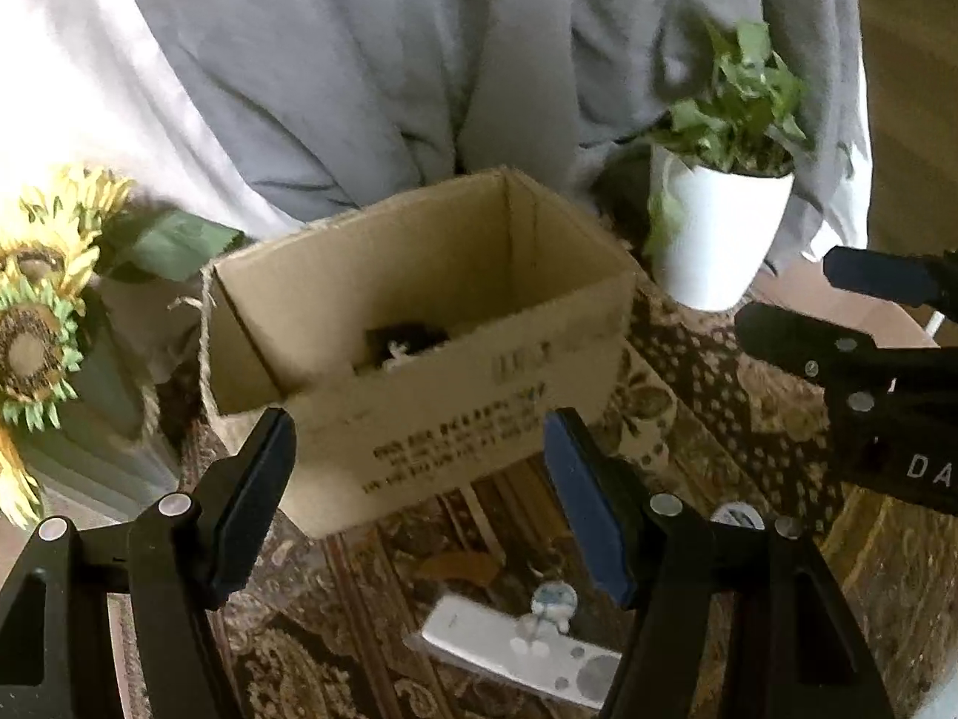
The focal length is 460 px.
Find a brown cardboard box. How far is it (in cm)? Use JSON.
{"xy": [488, 258], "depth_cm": 36.8}
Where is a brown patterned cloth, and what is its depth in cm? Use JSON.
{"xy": [323, 669], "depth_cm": 20.7}
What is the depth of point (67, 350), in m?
0.160
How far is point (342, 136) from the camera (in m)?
0.330
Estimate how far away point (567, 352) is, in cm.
23.7
